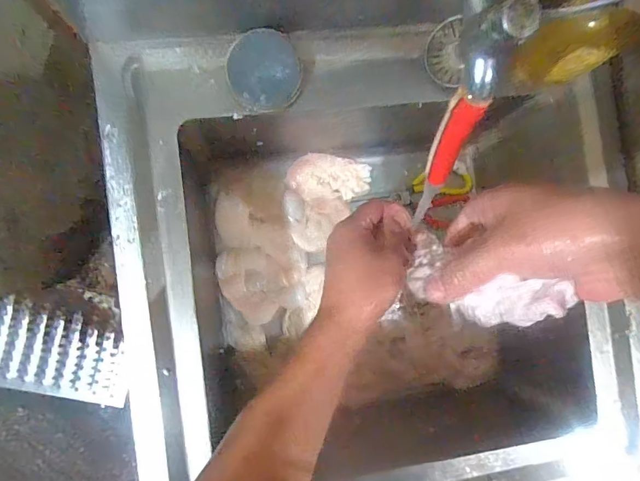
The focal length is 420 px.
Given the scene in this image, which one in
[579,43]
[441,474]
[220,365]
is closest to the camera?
[579,43]

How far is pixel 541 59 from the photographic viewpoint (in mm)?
470

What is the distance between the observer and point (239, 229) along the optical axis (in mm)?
638

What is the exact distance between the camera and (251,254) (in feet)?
2.120

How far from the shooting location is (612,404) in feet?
1.611

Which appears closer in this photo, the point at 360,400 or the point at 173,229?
the point at 173,229

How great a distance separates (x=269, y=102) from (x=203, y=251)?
9.42 inches

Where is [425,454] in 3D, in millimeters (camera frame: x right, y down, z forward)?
(162, 326, 641)

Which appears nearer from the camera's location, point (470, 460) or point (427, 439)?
point (470, 460)

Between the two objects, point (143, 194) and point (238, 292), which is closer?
point (143, 194)

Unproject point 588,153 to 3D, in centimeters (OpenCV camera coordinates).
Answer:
(32.6, -10.6, 51.0)

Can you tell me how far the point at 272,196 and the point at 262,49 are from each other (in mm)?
218

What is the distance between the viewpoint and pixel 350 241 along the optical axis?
0.388 m

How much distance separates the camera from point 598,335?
0.502m

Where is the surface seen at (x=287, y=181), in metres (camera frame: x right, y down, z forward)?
(-0.049, -0.089, 0.634)

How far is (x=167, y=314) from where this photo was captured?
436 mm

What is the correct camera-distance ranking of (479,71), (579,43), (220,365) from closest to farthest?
(479,71) < (579,43) < (220,365)

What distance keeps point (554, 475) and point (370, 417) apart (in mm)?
255

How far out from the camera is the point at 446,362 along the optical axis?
25.88 inches

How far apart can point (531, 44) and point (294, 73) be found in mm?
271

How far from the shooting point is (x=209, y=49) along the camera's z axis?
459 mm

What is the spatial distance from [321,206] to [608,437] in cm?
47.2

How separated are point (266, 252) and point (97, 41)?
0.343 meters
